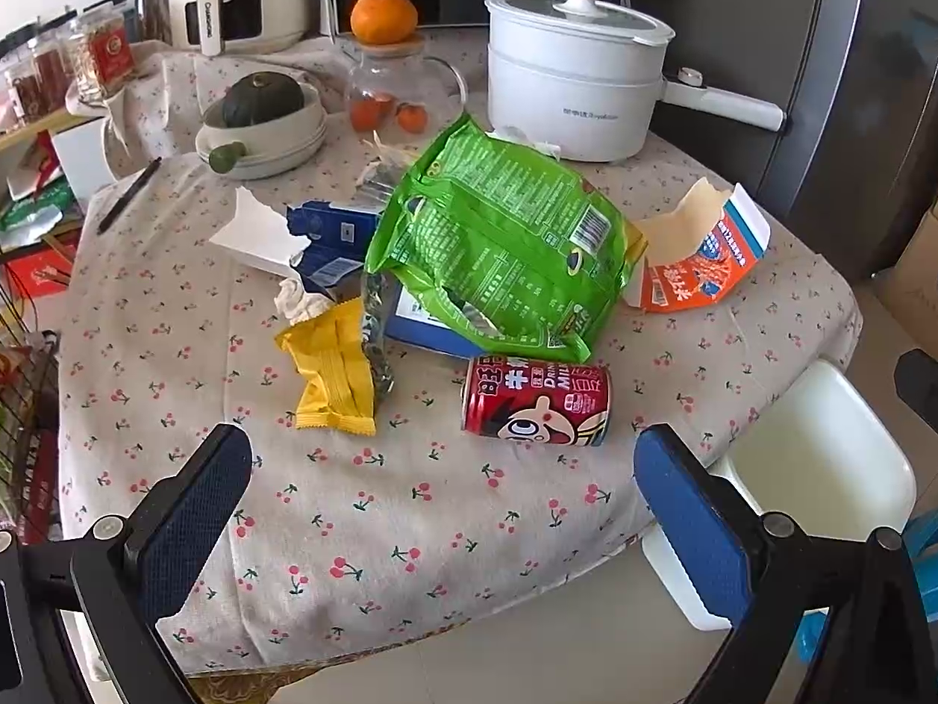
Would the squash need a longer hook than the yellow wrapper to pull it in to the camera?
yes
If the squash were knocked straight sideways toward the farther of the photo's left and right edges, which edge would it head for, right or left?
right
If the yellow wrapper gets picked up only if it is not farther from the camera than the squash, does the yellow wrapper get picked up?
yes
